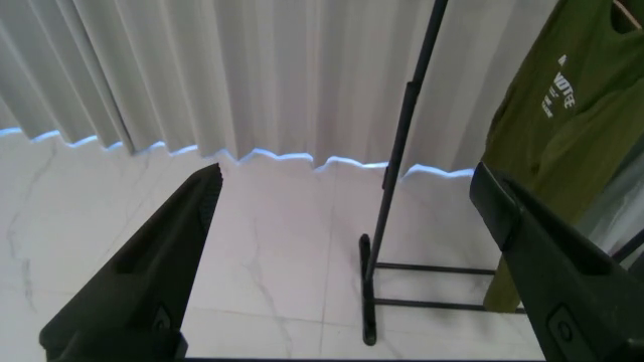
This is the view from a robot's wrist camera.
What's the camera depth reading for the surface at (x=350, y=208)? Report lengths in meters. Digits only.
1.42
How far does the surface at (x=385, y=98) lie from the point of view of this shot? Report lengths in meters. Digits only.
1.41
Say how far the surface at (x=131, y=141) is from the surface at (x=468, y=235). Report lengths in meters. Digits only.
1.61
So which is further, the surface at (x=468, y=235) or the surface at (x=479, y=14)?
surface at (x=468, y=235)
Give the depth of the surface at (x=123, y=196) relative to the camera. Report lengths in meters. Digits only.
1.40
